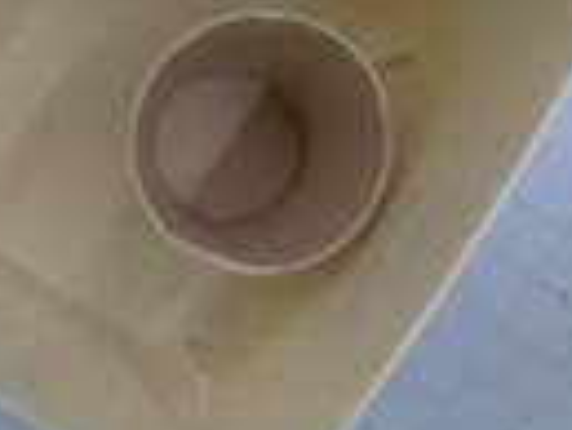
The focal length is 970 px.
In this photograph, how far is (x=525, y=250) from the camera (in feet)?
1.230

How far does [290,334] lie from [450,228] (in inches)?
2.99

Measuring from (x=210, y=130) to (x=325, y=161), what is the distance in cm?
4.4

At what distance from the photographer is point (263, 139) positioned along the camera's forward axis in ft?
1.163

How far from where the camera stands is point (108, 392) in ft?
0.880

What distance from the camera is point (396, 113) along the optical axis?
1.070 feet

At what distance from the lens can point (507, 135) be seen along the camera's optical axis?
23.5cm

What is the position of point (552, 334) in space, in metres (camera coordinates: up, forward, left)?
(-0.041, 0.377, -0.092)

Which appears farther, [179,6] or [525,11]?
[179,6]

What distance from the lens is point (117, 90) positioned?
1.128ft

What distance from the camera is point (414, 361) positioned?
36.9 cm

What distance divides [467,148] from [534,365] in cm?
14.6

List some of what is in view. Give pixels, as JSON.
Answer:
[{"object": "short brown cardboard ring", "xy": [259, 139]}]

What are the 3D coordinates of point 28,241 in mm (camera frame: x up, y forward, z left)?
(-10, 341, 93)

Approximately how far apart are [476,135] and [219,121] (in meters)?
0.121

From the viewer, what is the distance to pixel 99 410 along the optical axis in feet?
0.804
